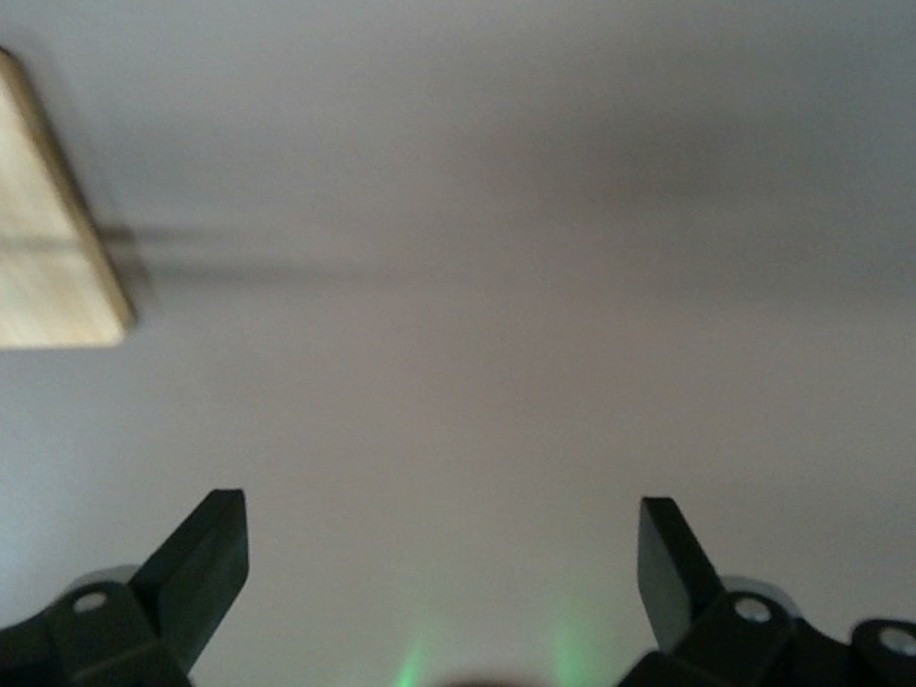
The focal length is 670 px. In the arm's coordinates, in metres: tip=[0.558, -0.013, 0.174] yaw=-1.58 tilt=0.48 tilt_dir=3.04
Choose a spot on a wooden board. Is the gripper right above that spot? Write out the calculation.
Wooden board: pixel (7, 205)
Where the gripper would land: (479, 205)
Offset right in the picture ≈ -0.226 m
Offset up in the picture ≈ 0.004 m
Picture right, in the arm's axes = (cos(yaw), sin(yaw)) = (cos(-1.58), sin(-1.58)) = (-0.009, -1.000)
Picture up, in the arm's axes = (-sin(yaw), cos(yaw)) = (1.000, -0.009)
Move = offset right × picture right + offset up × picture up = -0.226 × (-0.009, -1.000) + 0.004 × (1.000, -0.009) = (0.006, 0.226) m
Target = tip + move = (0.558, -0.013) + (0.006, 0.226) = (0.564, 0.213) m
Length of the move = √(0.006² + 0.226²) = 0.226 m
Lined up (within 0.02 m)? 0.226 ≥ 0.02, so no
